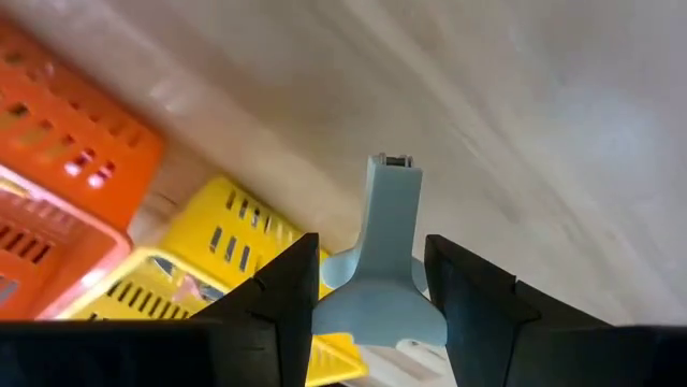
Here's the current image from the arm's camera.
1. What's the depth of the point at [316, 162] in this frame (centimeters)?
15.1 centimeters, roughly.
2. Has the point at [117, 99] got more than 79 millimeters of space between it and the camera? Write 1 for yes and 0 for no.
1
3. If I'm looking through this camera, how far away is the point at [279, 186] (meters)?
Close to 0.164 meters.
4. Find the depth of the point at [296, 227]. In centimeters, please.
Around 18.1 centimeters.
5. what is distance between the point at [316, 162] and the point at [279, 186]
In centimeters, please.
It's about 2.4 centimeters.
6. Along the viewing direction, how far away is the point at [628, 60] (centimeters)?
Approximately 10.8 centimeters.
